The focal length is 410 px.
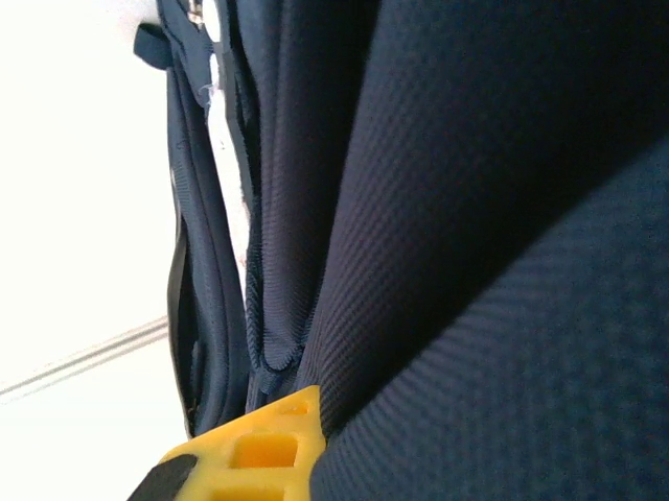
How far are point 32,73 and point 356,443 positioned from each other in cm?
37.9

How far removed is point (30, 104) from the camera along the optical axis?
32.7cm

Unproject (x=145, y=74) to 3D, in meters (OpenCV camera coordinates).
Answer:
(-0.167, -0.159, 0.362)

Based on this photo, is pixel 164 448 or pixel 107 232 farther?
pixel 164 448

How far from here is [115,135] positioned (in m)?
0.396

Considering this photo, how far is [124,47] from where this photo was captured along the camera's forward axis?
1.091 feet

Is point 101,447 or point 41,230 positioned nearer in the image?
point 41,230

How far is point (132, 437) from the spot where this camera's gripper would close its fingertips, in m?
0.780

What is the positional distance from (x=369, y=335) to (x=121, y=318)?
0.769 m

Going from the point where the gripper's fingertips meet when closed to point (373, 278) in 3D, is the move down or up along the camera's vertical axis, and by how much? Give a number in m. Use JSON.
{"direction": "up", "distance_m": 0.032}

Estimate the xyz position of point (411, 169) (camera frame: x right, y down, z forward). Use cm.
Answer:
(0.9, -1.0, 5.1)

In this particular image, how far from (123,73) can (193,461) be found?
37.8 cm

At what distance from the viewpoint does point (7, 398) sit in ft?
2.237

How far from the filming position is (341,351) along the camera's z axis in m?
0.068

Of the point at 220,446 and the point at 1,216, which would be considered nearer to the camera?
the point at 220,446

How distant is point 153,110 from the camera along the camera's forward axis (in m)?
0.398

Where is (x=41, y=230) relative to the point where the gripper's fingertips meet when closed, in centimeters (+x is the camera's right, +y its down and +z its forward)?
(-31.7, -6.1, 34.8)

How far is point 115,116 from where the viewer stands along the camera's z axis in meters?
0.379

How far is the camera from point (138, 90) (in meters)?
0.372

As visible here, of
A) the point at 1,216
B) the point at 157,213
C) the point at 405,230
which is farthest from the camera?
the point at 157,213

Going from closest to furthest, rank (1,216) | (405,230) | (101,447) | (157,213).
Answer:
(405,230), (1,216), (157,213), (101,447)

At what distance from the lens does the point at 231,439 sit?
0.225 feet

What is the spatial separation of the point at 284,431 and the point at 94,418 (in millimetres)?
810

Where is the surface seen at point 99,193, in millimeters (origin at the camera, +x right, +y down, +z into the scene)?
(-256, -66, 446)

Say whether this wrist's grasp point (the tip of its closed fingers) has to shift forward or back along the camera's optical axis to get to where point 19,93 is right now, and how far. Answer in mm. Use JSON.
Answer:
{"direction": "forward", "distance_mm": 222}

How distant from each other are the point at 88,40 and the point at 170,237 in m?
0.321

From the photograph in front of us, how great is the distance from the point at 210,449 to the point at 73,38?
0.354m
